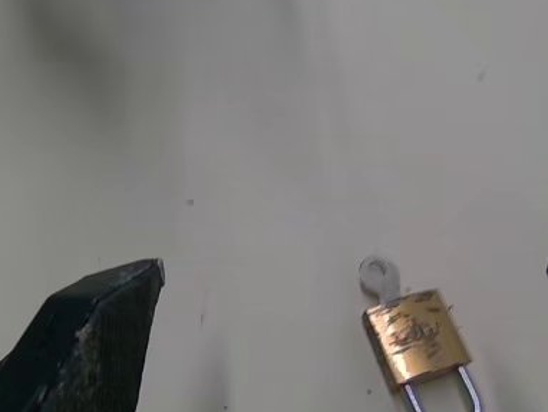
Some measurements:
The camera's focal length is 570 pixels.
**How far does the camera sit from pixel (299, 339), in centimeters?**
The depth is 16.2 cm.

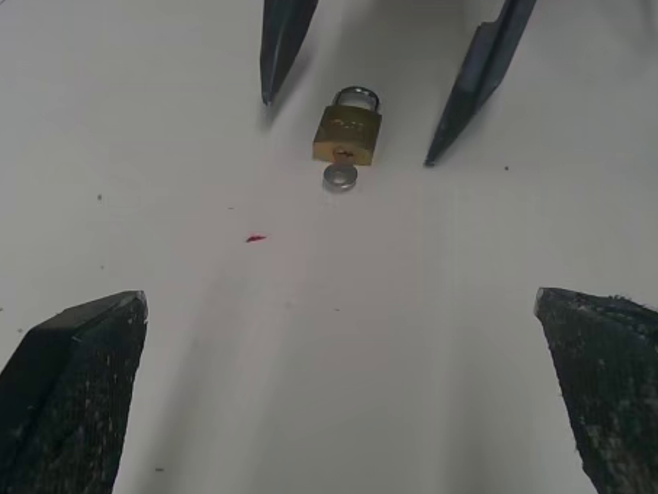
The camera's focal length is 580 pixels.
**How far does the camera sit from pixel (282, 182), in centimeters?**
The depth is 21.8 cm.

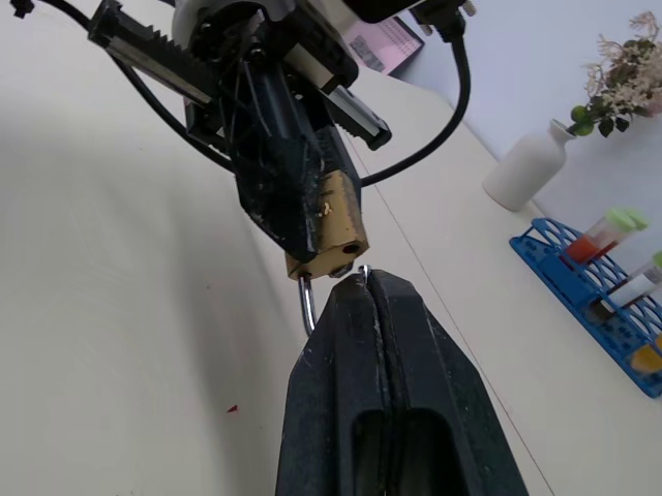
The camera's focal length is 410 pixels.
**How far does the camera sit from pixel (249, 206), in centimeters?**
The depth is 11.4 cm.

